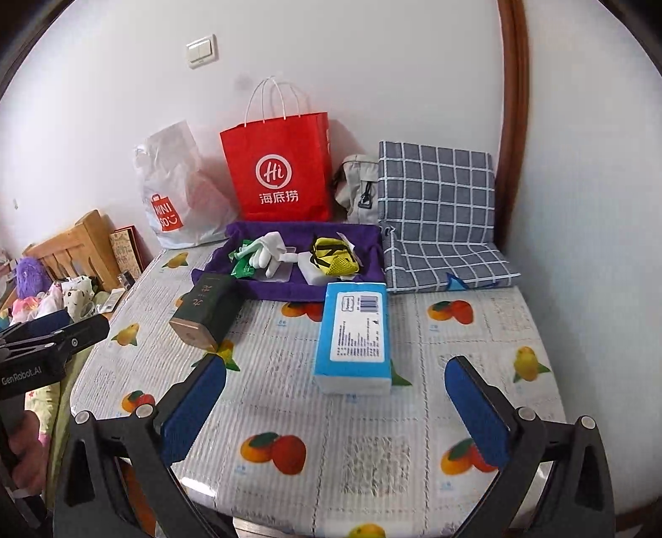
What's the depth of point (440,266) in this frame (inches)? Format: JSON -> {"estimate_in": 17.9}
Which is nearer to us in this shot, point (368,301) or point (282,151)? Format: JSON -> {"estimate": "point (368,301)"}
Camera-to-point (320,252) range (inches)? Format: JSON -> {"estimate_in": 18.6}
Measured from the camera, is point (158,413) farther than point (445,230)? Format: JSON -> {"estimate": false}
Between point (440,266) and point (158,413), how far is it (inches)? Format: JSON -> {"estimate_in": 18.7}
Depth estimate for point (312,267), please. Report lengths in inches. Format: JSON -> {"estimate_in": 17.9}
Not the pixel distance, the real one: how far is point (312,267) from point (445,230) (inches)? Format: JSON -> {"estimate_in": 11.5}
